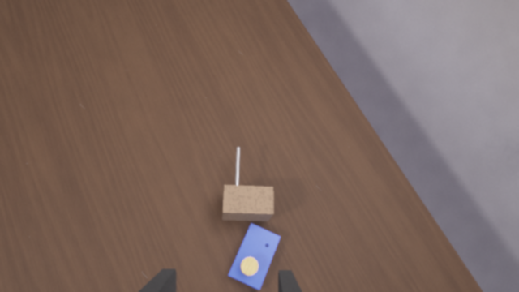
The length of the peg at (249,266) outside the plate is 15 mm.
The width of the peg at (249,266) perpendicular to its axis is 23 mm.
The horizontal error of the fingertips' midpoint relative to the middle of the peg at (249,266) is 46 mm.
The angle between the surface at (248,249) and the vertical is 90 degrees.
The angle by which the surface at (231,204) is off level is 0 degrees.
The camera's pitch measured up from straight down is 24 degrees.
